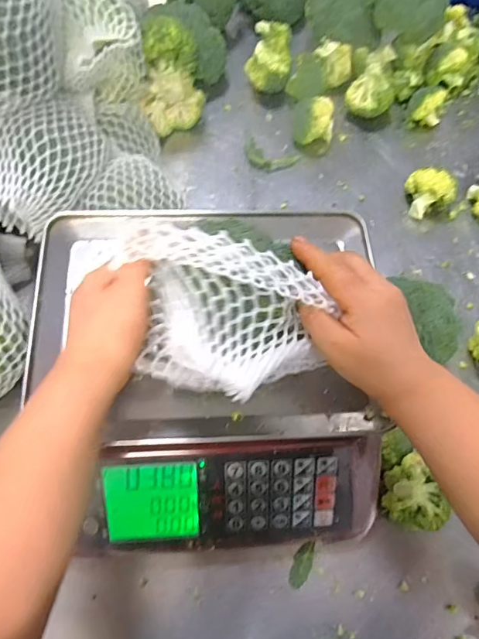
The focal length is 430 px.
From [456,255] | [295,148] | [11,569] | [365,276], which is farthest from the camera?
[295,148]

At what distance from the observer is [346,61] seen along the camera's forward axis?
0.755 m

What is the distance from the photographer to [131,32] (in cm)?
52.9

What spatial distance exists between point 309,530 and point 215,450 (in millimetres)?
138

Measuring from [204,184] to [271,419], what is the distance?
0.408 meters

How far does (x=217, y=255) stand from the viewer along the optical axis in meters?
0.308

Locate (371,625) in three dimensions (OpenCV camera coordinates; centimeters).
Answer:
(13.4, 31.0, 41.1)

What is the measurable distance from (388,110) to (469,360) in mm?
433

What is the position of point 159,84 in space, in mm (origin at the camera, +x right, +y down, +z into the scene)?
(-111, -318, 630)

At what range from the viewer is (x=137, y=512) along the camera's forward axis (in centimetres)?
39.9

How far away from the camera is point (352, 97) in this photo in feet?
2.376

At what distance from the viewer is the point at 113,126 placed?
1.864 ft

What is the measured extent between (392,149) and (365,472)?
1.725ft

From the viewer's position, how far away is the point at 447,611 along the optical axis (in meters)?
0.424

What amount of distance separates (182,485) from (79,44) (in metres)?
0.483

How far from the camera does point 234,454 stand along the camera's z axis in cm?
39.0

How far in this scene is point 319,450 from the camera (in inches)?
15.65

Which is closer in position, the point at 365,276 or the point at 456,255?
the point at 365,276

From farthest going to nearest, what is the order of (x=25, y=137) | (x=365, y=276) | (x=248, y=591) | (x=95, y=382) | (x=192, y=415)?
(x=25, y=137) → (x=248, y=591) → (x=192, y=415) → (x=365, y=276) → (x=95, y=382)

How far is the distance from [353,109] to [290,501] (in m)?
0.610

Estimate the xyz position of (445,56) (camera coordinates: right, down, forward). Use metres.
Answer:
(0.328, -0.414, 0.746)

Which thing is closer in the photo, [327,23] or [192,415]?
[192,415]
